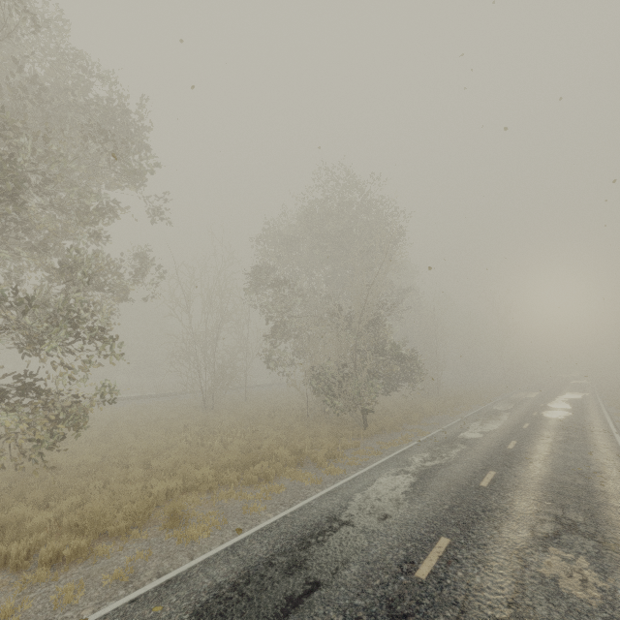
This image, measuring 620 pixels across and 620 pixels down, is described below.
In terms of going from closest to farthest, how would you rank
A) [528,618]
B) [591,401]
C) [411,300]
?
[528,618], [591,401], [411,300]

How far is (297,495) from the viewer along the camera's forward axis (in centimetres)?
923

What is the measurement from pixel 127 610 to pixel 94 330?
6088 millimetres

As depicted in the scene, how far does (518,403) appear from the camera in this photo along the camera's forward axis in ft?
84.9

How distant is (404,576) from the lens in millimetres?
5289

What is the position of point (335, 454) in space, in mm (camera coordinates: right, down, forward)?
(1060, 5982, 12805)

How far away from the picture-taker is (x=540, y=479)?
9547mm

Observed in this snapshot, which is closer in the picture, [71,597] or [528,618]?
[528,618]

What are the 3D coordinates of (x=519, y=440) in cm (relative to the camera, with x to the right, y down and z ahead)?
(952, 591, 1407)

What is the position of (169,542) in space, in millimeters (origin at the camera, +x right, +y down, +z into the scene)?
(-3140, 5190, 6906)

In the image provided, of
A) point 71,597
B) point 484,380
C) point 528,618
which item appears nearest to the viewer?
point 528,618

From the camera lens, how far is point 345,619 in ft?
14.6

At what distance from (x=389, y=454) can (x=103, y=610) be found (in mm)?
10596

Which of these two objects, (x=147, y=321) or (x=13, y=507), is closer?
(x=13, y=507)

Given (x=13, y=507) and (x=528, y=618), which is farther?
(x=13, y=507)

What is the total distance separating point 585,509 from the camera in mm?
7688

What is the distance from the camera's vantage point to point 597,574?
17.6 feet

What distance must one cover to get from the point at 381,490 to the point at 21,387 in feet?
34.1

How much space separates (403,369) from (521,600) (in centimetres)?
1716

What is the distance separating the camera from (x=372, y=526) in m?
6.95

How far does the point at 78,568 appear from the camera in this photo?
6.10m

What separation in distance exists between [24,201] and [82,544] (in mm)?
7653

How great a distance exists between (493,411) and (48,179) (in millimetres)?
26837
